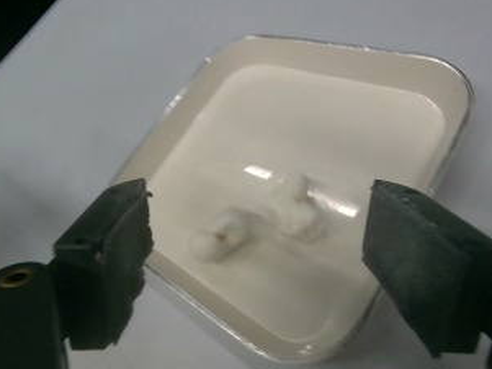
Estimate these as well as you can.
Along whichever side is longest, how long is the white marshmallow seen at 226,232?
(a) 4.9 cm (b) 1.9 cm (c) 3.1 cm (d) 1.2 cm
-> (c)
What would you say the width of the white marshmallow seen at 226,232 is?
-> 1.6 cm
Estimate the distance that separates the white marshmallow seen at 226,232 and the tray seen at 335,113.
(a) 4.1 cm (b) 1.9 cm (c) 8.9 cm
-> (c)
